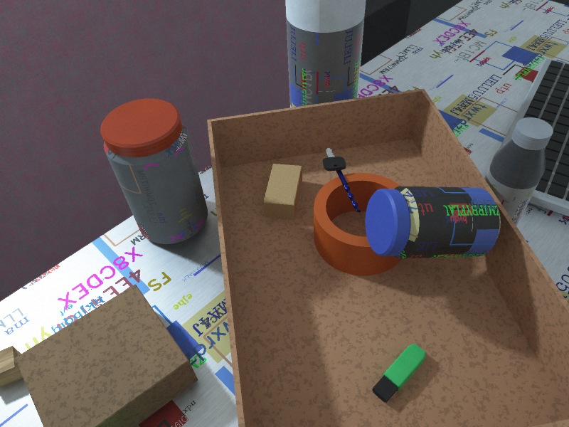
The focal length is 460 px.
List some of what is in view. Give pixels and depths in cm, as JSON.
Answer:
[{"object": "jar", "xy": [432, 222], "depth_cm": 37.4}, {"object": "box", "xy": [283, 191], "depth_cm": 51.1}, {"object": "plug", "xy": [399, 372], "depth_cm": 38.5}]

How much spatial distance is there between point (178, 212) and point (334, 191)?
0.535ft

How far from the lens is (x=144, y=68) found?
0.854m

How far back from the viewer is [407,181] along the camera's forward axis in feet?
1.800

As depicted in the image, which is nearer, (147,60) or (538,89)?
(538,89)

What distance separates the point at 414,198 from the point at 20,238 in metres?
0.761

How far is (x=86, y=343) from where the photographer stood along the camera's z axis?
387mm

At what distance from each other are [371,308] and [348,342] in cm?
4.3

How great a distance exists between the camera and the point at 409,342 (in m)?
0.414

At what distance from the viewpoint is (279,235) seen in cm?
50.4

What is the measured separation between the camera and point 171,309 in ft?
1.481

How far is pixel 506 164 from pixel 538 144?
0.032m

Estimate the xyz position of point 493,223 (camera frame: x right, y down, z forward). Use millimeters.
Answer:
(178, 8, 390)

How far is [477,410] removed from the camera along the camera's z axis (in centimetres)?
37.3

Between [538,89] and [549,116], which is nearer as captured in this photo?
[549,116]

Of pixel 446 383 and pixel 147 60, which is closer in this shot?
pixel 446 383

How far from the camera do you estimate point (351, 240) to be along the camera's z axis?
43.3 cm

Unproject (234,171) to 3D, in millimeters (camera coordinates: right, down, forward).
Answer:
(-63, -53, 575)
